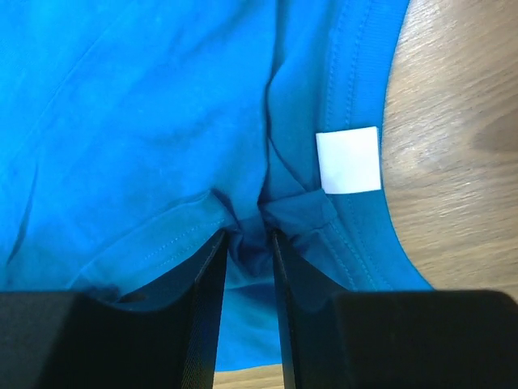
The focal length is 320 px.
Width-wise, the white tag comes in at 2.3 cm.
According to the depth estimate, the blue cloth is 13.5 cm from the camera.
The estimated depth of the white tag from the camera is 12.4 cm.
